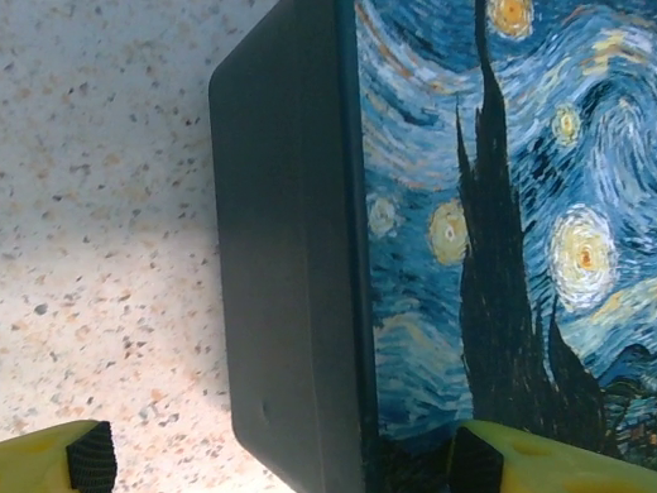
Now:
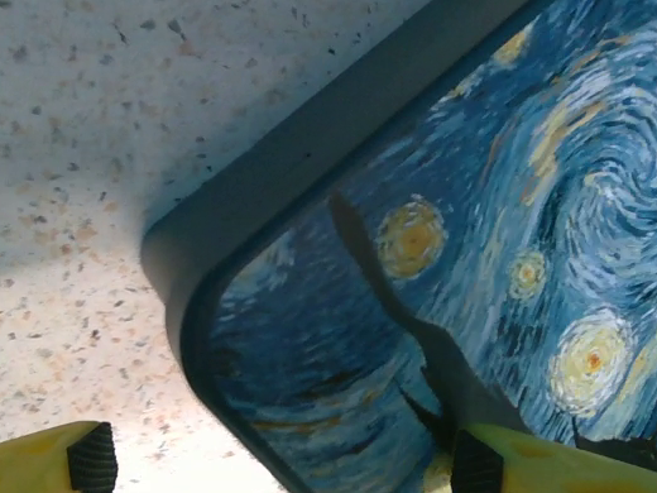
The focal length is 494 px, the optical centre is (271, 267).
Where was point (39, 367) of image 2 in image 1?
[222, 419]
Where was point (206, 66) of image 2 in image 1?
hidden
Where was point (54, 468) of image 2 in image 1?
on the gripper
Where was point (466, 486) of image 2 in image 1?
on the gripper
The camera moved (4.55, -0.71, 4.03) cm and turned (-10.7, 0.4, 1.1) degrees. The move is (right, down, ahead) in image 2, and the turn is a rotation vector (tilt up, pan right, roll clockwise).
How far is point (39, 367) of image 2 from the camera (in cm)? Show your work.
In image 1: (222, 419)
Lens distortion: small
Without the rotation = (222, 419) rotated by (10.7, -0.4, -1.1) degrees = (222, 323)
Shift in x = 222 − 39 = 183 px
Pixels from centre = 222 − 271 = -49 px
Depth = (focal length × move right − pixels from centre × move ahead) / shift = (494 × 4.55 − (-49) × 4.03) / 183 = (2247.7 − (-197.47)) / 183 = 2445.17 / 183 = 13.4 cm
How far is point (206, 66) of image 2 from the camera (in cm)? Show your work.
In image 1: hidden, so can't triangulate
Depth by eye ≈ 13.4 cm
